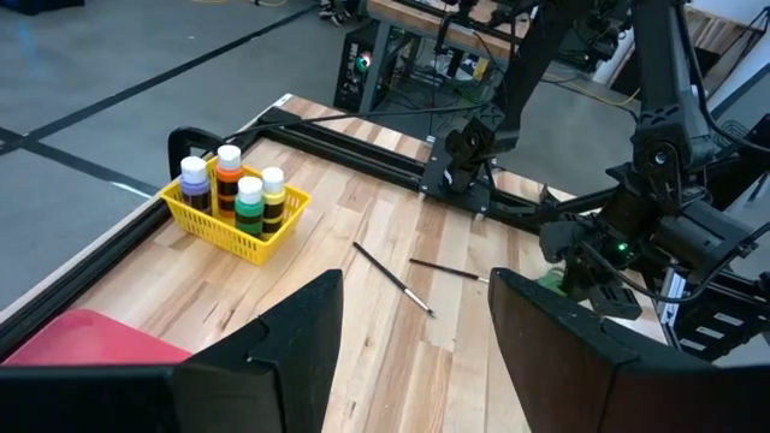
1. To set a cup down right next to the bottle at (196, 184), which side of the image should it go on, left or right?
left
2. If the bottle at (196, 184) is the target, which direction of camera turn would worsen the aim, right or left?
right
